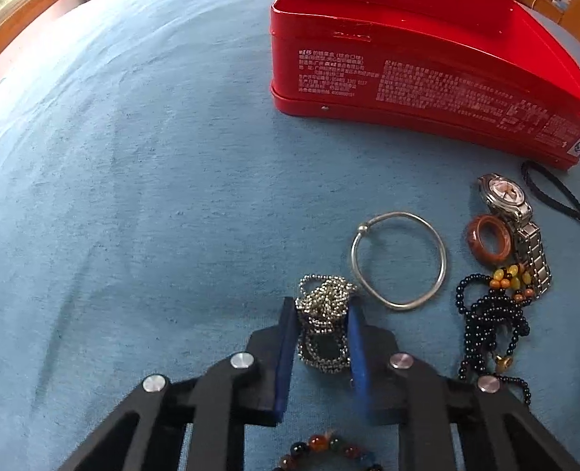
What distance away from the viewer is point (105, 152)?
16.4 cm

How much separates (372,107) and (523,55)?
246mm

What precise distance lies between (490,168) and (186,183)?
0.609ft

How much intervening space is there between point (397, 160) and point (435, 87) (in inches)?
1.92

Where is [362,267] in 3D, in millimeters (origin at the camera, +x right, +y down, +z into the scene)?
(33, 15, 130)

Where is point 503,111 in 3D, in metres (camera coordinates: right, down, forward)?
(0.126, -0.076, 0.127)

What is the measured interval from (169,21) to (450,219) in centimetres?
34.8

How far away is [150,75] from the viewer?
0.197 meters

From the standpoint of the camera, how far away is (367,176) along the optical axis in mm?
149

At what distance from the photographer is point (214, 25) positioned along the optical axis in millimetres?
228

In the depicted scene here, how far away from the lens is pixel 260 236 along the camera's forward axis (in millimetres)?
137

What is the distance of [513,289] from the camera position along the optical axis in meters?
0.119

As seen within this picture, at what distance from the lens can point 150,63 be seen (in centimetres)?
20.5

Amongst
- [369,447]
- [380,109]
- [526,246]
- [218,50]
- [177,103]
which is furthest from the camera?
[218,50]

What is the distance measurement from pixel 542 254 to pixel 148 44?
374mm

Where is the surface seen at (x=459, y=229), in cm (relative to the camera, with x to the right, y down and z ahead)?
(9.0, -0.3, 13.6)

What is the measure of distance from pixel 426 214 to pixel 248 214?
92 mm

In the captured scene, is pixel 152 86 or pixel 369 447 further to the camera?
pixel 152 86

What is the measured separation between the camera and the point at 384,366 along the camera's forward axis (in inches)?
2.95

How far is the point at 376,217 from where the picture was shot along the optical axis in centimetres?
13.9

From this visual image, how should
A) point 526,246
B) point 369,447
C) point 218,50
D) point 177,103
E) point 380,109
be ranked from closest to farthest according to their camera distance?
1. point 369,447
2. point 526,246
3. point 380,109
4. point 177,103
5. point 218,50

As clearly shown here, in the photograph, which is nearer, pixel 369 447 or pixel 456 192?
pixel 369 447

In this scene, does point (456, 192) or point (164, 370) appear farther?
point (456, 192)
